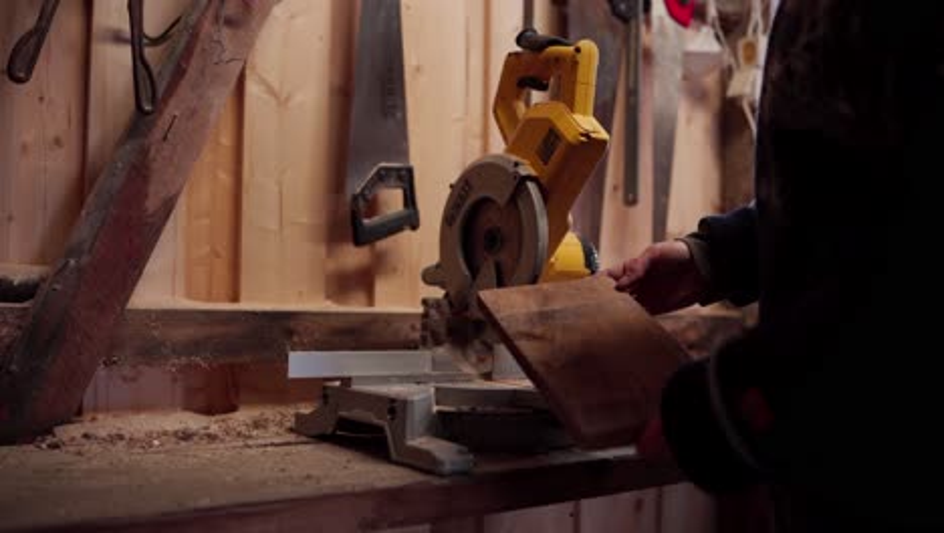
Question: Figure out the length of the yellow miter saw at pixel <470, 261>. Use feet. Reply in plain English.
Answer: The estimated length of the yellow miter saw at pixel <470, 261> is 2.2 feet.

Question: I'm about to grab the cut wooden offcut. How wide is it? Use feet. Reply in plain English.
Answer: Side to side, the width of the cut wooden offcut is about 0.6 feet.

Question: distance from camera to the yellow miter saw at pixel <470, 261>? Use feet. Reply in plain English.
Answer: Along the camera's viewing axis, the yellow miter saw at pixel <470, 261> is 7.1 feet out.

